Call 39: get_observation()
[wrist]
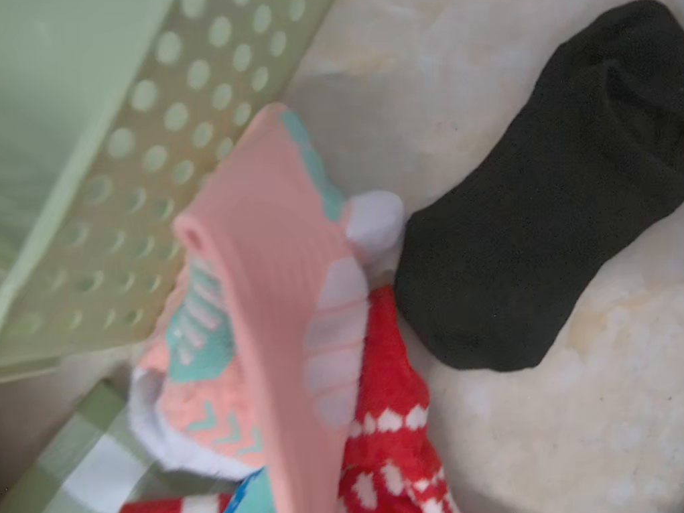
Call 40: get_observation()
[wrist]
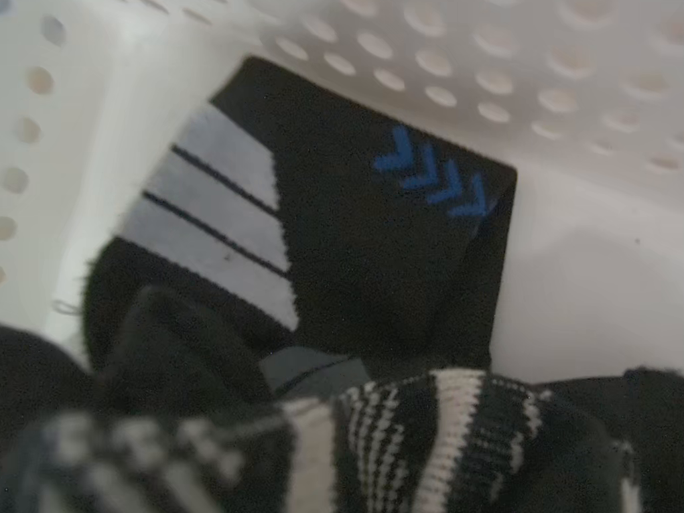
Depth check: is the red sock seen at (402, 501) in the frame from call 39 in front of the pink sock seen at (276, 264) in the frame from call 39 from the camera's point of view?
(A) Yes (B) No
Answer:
B
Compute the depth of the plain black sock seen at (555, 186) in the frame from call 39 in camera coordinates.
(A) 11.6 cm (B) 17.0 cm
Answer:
B
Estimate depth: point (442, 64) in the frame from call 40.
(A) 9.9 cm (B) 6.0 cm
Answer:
A
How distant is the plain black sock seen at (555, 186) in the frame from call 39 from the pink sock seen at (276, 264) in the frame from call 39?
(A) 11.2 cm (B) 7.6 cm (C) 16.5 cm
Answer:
A
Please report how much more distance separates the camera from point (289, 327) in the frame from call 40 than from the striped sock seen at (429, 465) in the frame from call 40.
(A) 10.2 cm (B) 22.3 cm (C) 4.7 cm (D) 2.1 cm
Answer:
C
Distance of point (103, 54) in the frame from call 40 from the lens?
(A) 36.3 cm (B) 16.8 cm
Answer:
B
